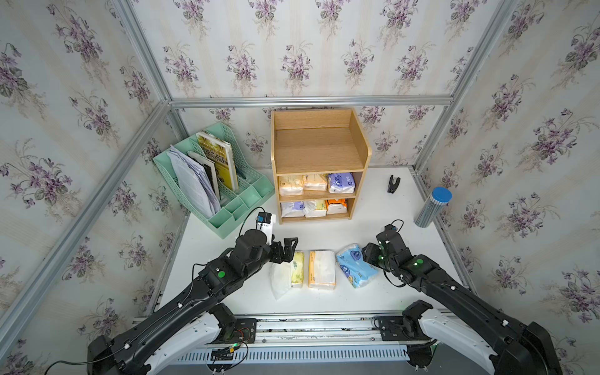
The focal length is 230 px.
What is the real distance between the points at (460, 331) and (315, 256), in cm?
46.4
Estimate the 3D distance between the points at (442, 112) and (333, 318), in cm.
96.4
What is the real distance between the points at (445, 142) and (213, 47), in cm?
105.8
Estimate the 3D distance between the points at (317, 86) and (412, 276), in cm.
77.8
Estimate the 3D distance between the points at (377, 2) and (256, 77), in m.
0.490
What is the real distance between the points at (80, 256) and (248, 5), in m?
0.886
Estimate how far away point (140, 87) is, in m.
0.815
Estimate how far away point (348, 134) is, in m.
0.904
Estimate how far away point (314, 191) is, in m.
0.904
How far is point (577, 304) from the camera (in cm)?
56.9
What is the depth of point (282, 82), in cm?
93.6
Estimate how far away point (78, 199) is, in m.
0.599
